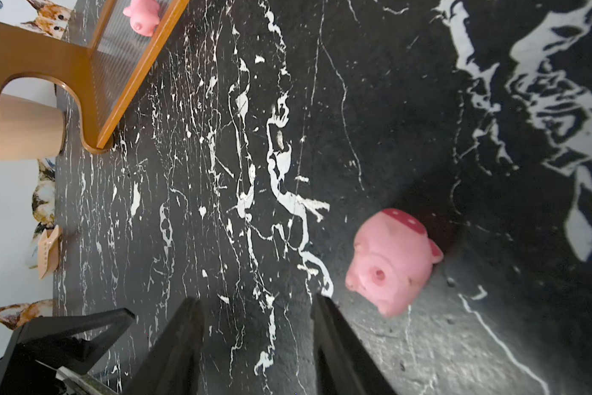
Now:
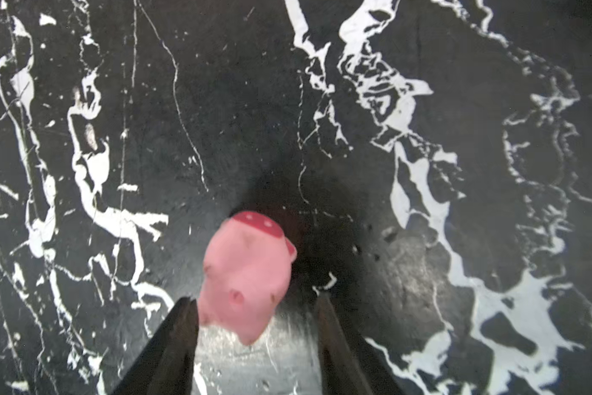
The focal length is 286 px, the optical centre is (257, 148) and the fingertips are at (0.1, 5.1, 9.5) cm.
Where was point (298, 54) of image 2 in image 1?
[460, 75]
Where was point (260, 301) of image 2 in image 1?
[398, 282]
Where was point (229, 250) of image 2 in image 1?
[374, 234]
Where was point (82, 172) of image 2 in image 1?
[272, 164]
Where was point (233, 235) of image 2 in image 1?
[379, 223]
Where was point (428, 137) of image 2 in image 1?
out of view
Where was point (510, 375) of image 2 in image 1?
out of view
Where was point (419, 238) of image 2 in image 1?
out of view
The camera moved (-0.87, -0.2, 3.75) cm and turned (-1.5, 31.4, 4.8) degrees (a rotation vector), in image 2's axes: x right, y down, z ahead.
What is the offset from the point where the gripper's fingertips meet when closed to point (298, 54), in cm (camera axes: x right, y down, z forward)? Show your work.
Same point in image 1: (460, 75)
Lens distortion: small
With the camera's turn undone = (460, 75) rotated by (1.5, -31.4, -4.8) degrees = (272, 73)
Parallax in x = 272 - 298 = -26 px
Pixels from centre = 272 - 257 = 15 px
Depth = (focal length * move right - pixels from centre * move ahead) / parallax = (286 * (-0.87) - 15 * 3.75) / (-26) = (-248.82 - 56.25) / (-26) = -305.07 / (-26) = 11.7 cm
Right of the camera: about 1.7 cm
Down from the camera: about -3.6 cm
Offset = (right, down, depth) - fingertips = (1.7, -3.6, 11.7) - (0.1, 5.1, 9.5) = (1.6, -8.7, 2.2) cm
Between the fingers? no
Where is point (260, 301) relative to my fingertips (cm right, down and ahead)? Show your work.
Same point in image 1: (398, 282)
Lens distortion: small
With the camera's turn undone = (398, 282) rotated by (1.5, -31.4, -4.8) degrees = (240, 255)
Parallax in y = 255 - 301 = -46 px
Pixels from centre = 255 - 148 = 107 px
Depth = (focal length * move down - pixels from centre * move ahead) / parallax = (286 * (-0.2) - 107 * 3.75) / (-46) = (-57.2 - 401.25) / (-46) = -458.45 / (-46) = 10.0 cm
Right of the camera: about 0.1 cm
Down from the camera: about 5.0 cm
Offset = (right, down, depth) - fingertips = (0.1, 5.0, 10.0) - (0.1, 5.1, 9.5) = (0.0, -0.1, 0.5) cm
Between the fingers? yes
